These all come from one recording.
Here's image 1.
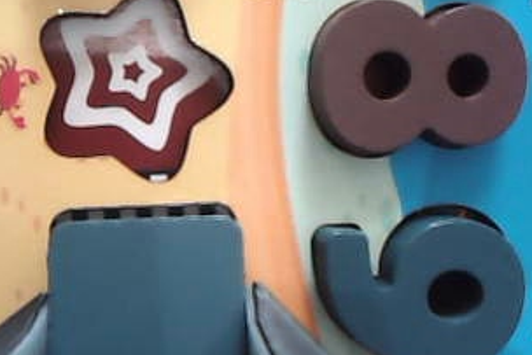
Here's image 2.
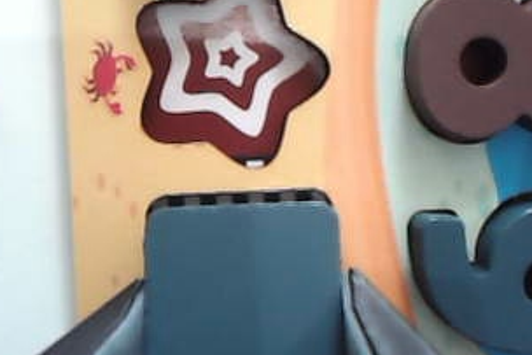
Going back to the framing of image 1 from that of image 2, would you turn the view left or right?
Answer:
Right
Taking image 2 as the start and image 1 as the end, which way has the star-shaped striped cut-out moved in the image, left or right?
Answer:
Left
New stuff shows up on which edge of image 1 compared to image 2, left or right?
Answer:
Right
